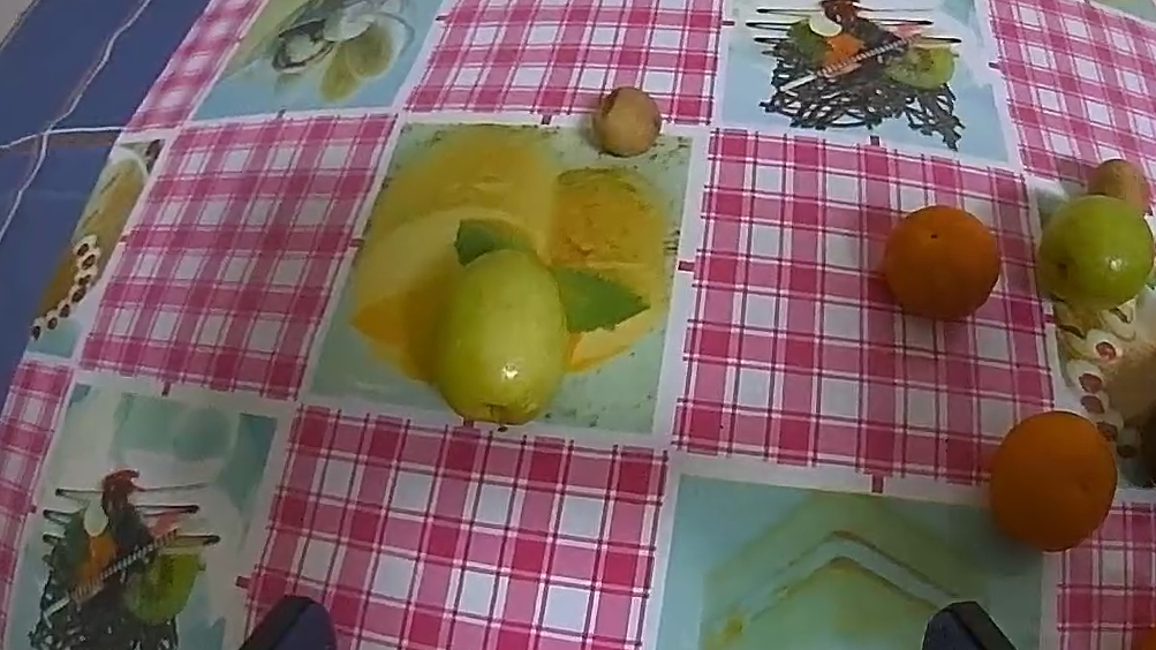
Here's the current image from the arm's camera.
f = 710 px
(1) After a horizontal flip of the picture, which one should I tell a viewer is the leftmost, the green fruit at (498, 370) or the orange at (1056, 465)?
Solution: the orange
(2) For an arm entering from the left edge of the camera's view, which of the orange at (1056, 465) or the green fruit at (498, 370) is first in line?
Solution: the green fruit
